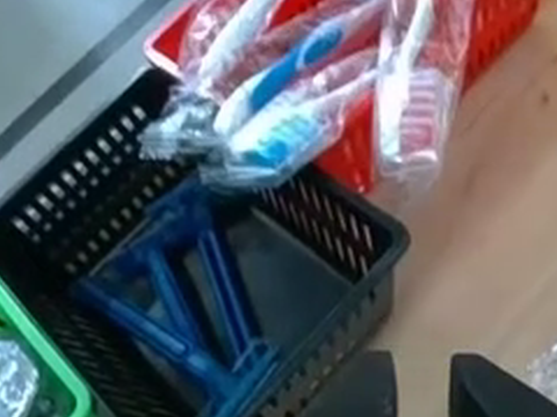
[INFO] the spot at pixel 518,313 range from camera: 269mm
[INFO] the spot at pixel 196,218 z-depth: 339mm
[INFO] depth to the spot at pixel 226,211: 345mm
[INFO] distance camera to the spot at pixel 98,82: 1889mm
